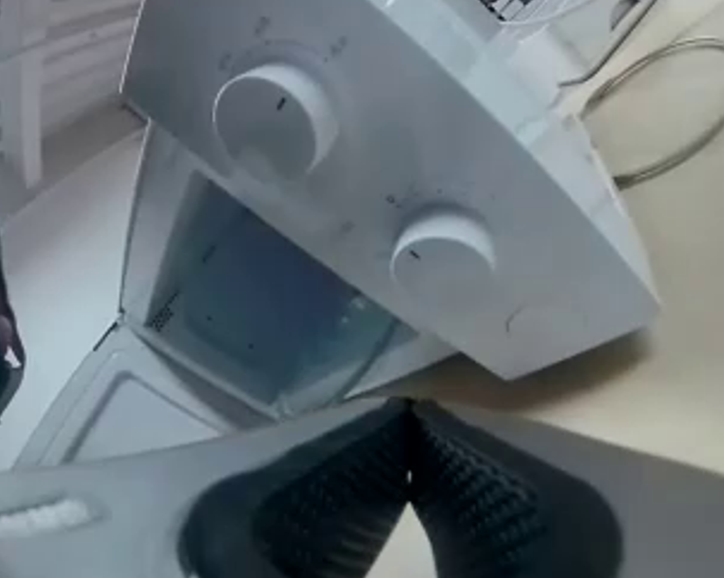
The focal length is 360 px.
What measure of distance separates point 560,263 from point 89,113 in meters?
3.61

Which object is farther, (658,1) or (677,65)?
(658,1)

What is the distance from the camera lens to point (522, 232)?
4.35 inches

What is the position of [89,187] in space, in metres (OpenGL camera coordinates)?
(-2.169, 0.712, -2.458)

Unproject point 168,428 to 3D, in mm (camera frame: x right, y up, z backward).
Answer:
(-195, -144, -346)

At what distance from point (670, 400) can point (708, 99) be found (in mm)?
182

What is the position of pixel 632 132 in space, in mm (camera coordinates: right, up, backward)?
(186, 103, -191)

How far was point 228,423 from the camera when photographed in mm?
379

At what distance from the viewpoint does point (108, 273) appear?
2391 mm

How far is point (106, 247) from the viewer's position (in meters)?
2.43

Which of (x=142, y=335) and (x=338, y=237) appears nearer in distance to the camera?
(x=338, y=237)

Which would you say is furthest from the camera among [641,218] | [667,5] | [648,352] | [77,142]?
[77,142]

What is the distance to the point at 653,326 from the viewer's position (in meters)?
0.13

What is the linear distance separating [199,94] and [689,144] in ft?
0.81

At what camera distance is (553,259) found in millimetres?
113

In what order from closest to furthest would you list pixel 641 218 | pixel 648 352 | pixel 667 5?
pixel 648 352 → pixel 641 218 → pixel 667 5

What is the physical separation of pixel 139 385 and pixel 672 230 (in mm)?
447

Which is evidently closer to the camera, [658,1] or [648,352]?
[648,352]

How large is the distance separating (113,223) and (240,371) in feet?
9.23

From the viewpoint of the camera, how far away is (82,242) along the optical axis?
2328 mm

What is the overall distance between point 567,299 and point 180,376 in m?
0.38

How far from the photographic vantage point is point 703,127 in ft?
0.44

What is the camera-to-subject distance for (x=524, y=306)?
0.430 ft
